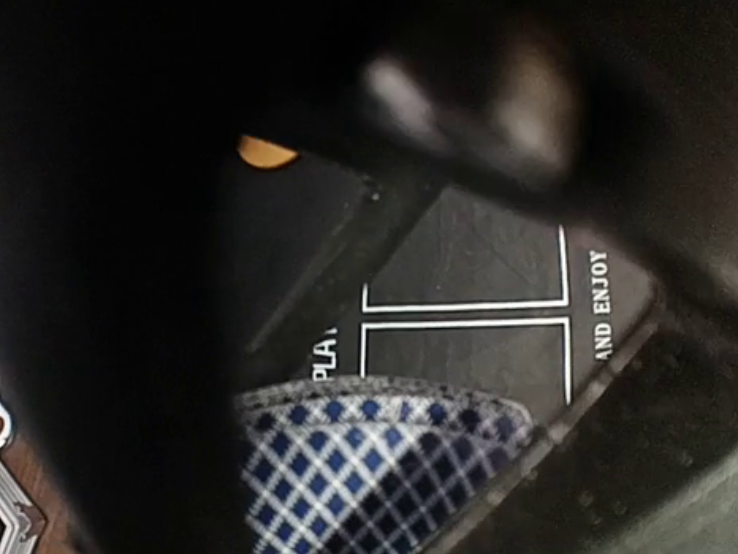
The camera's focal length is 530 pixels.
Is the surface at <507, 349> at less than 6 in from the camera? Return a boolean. False
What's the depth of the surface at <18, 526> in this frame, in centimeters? Close to 26 cm.
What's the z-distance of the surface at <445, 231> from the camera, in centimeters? That's 25 cm.
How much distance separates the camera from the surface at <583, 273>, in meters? Estimated at 0.23 m.
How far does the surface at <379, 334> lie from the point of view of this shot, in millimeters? The depth is 249 mm.
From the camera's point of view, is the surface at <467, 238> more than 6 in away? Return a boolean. True
